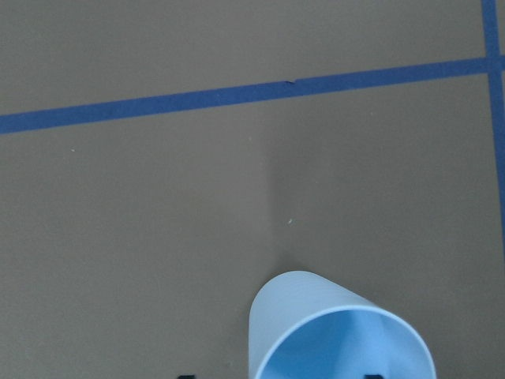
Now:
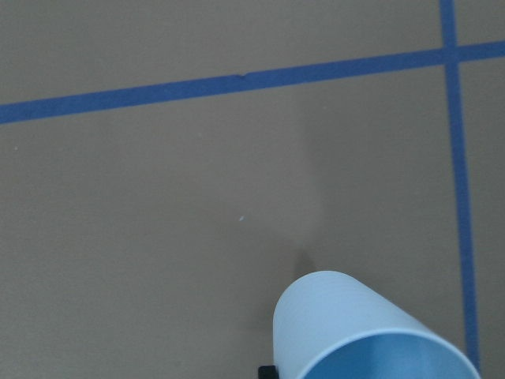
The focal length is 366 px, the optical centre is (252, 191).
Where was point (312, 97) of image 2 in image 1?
[359, 103]
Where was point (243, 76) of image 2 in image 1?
[292, 82]
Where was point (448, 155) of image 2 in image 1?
[491, 162]
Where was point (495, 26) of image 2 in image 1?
out of view
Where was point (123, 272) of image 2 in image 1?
[172, 274]
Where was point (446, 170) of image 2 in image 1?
[488, 177]
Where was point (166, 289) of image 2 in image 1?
[213, 291]
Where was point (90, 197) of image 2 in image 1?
[142, 199]
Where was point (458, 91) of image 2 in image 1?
[500, 99]
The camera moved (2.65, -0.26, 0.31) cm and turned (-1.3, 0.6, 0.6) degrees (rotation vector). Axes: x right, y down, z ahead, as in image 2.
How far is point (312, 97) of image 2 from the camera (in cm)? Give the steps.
In image 1: (359, 103)
Lens distortion: small
With the camera's turn undone = (359, 103) rotated by (1.3, -0.6, -0.6) degrees = (354, 93)
Disparity in x = 354 - 312 = 42 px
Pixels from centre = 354 - 252 = 102 px
Depth = (focal length × move right - pixels from centre × move ahead) / disparity = (366 × 2.65 - 102 × 0.31) / 42 = (969.9 - 31.62) / 42 = 938.28 / 42 = 22.3 cm
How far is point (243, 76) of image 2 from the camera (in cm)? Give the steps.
In image 1: (292, 82)
Lens distortion: small
With the camera's turn undone = (292, 82) rotated by (1.3, -0.6, -0.6) degrees = (287, 73)
Disparity in x = 287 - 243 = 44 px
Pixels from centre = 287 - 252 = 35 px
Depth = (focal length × move right - pixels from centre × move ahead) / disparity = (366 × 2.65 - 35 × 0.31) / 44 = (969.9 - 10.85) / 44 = 959.05 / 44 = 21.8 cm
